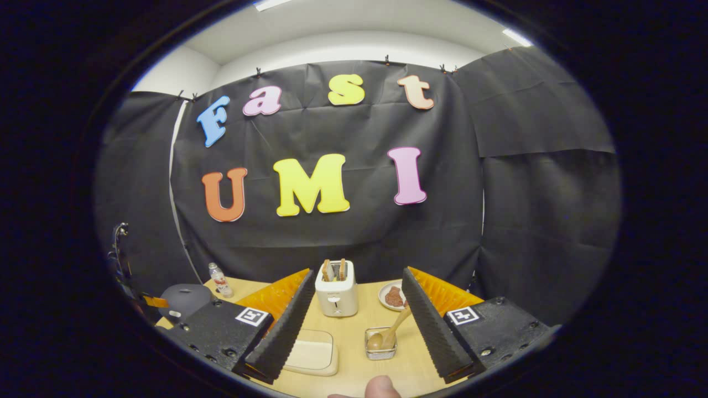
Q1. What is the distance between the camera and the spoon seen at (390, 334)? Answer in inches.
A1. It's roughly 12.3 in from the lens.

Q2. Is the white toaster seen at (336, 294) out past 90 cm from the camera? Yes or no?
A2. No.

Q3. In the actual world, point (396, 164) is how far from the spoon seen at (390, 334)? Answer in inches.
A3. The distance is about 30.9 in.

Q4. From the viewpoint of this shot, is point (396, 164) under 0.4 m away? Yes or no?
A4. No.

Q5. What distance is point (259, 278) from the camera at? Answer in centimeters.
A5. Depth: 79.8 cm.

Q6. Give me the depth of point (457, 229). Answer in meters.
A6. Approximately 0.847 m.

